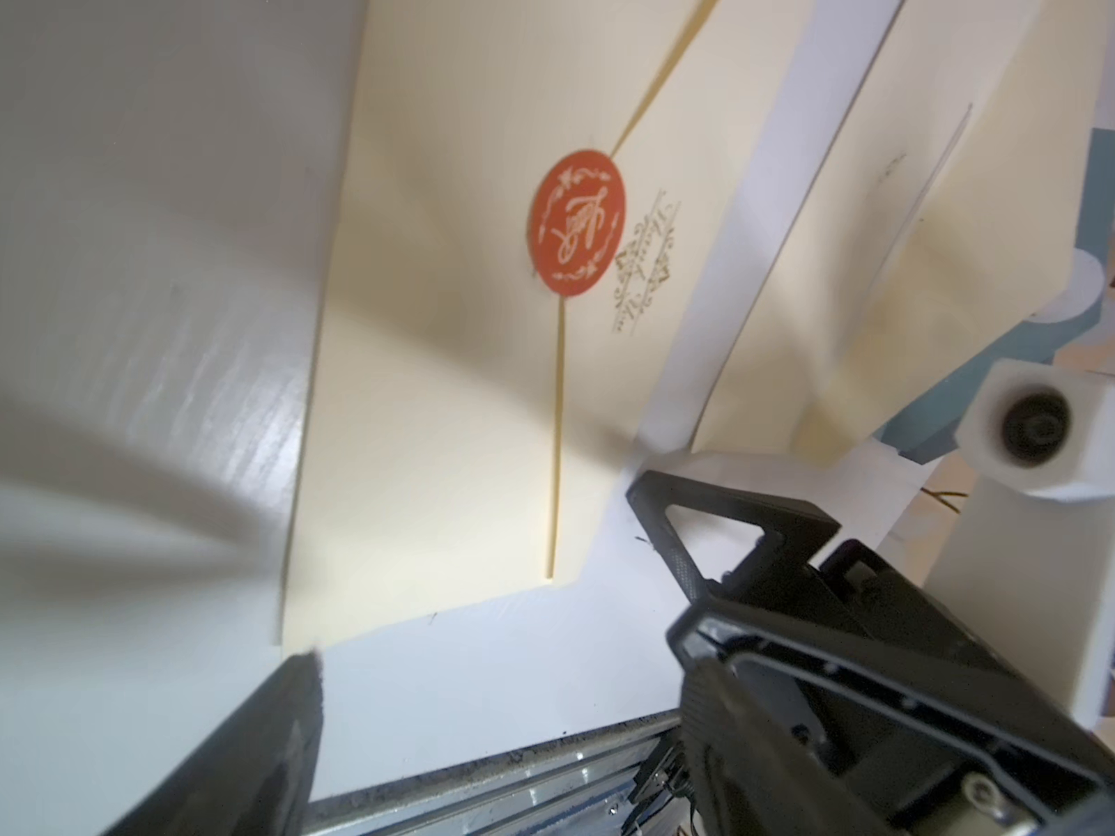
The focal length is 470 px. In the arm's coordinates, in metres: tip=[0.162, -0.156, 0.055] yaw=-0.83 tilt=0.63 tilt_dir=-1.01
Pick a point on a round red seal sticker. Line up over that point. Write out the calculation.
Round red seal sticker: at (576, 221)
Where the gripper would land: (401, 533)
Gap right in the image ~ 0.052 m
Gap up in the image ~ 0.070 m
Image right, in the arm's axes = (cos(yaw), sin(yaw)) = (cos(-0.83), sin(-0.83)) = (0.675, -0.738)
Image up, in the arm's axes = (-sin(yaw), cos(yaw)) = (0.738, 0.675)
Move = gap right * image right + gap up * image up = 0.052 * (0.675, -0.738) + 0.070 * (0.738, 0.675) = (0.087, 0.009) m
Target = tip + move = (0.162, -0.156) + (0.087, 0.009) = (0.249, -0.147) m
Length of the move = sqrt(0.087**2 + 0.009**2) = 0.087 m
Lined up already (within 0.02 m)? 0.087 >= 0.02, so no
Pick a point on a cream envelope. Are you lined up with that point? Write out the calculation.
Cream envelope: at (493, 88)
Where the gripper would land: (401, 533)
Gap right in the image ~ 0.031 m
Gap up in the image ~ 0.095 m
Image right, in the arm's axes = (cos(yaw), sin(yaw)) = (cos(-0.83), sin(-0.83)) = (0.675, -0.738)
Image up, in the arm's axes = (-sin(yaw), cos(yaw)) = (0.738, 0.675)
Move = gap right * image right + gap up * image up = 0.031 * (0.675, -0.738) + 0.095 * (0.738, 0.675) = (0.091, 0.041) m
Target = tip + move = (0.162, -0.156) + (0.091, 0.041) = (0.253, -0.115) m
Length of the move = sqrt(0.091**2 + 0.041**2) = 0.100 m
Lined up (within 0.02 m)? 0.100 >= 0.02, so no
